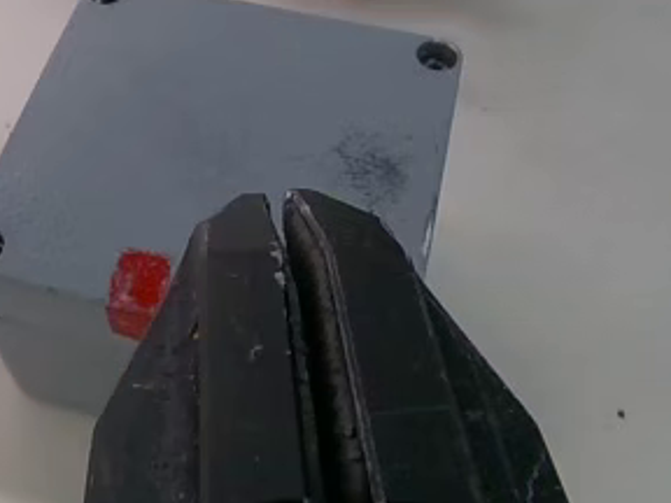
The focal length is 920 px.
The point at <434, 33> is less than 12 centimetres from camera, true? no
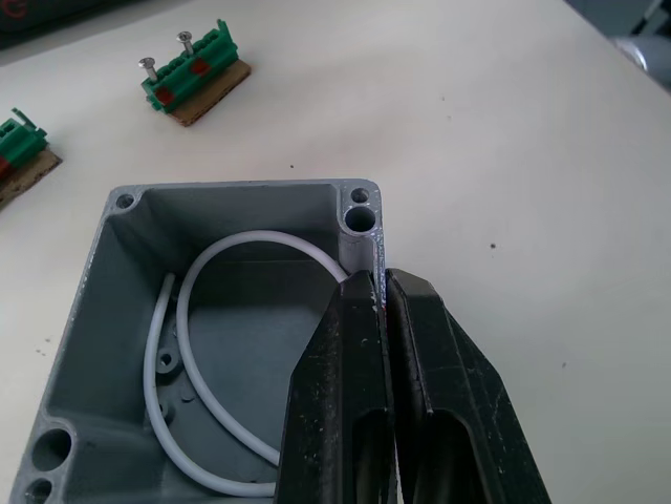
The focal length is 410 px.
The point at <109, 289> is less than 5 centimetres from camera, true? no
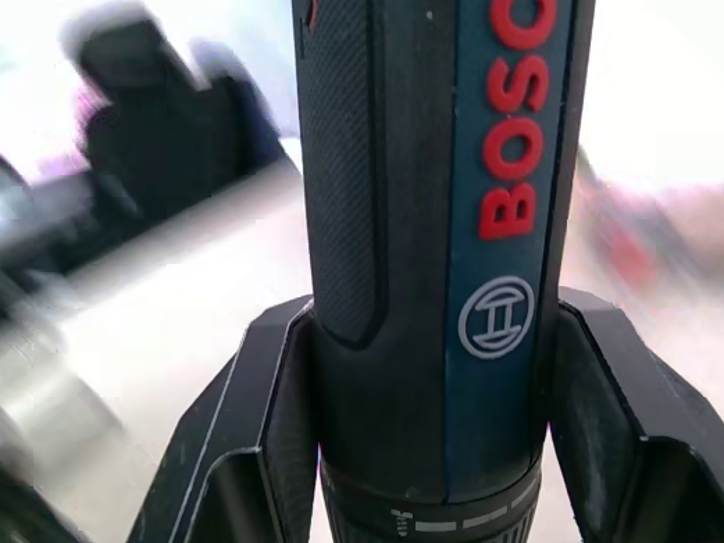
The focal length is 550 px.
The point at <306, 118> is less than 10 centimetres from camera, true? yes
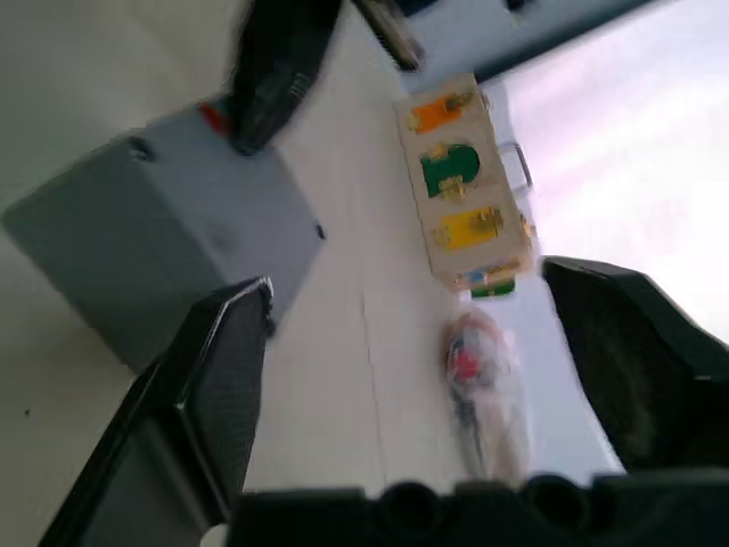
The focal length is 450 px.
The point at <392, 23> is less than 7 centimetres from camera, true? no
